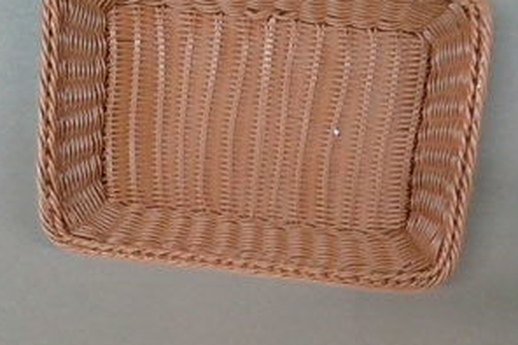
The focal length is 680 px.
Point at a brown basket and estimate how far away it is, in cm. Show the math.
Location: (263, 116)
Endpoints: (40, 90), (476, 140)
Apparent span = √((476 - 40)² + (140 - 90)²) = 439 px
Physical span ≈ 34.5 cm
Distance from the camera = focal length · physical span / apparent span = 680 · 34.5 / 439 = 53.4 cm
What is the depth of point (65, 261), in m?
0.624
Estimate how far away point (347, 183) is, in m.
0.600
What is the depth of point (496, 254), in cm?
61.4
